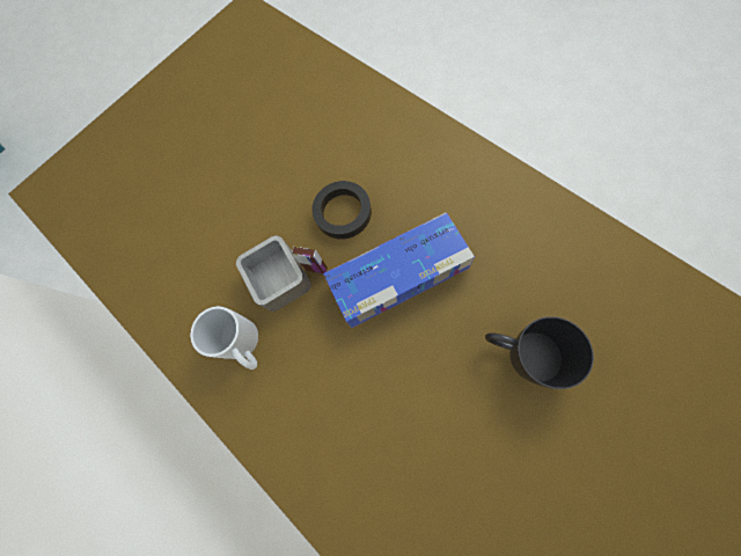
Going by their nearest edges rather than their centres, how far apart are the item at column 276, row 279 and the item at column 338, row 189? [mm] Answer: 66
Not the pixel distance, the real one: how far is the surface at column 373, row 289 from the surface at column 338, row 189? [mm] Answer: 221
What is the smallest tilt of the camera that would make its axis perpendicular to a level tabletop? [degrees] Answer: 18
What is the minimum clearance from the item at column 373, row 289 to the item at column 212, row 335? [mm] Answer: 150
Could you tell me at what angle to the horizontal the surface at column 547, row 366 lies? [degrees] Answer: 0
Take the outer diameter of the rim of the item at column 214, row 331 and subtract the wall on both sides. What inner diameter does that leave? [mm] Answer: 71
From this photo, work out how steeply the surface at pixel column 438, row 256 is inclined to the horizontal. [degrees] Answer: 0
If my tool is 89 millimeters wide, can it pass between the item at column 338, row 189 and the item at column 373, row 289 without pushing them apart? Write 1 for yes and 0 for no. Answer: 0
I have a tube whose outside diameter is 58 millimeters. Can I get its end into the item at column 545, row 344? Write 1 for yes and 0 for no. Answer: 1
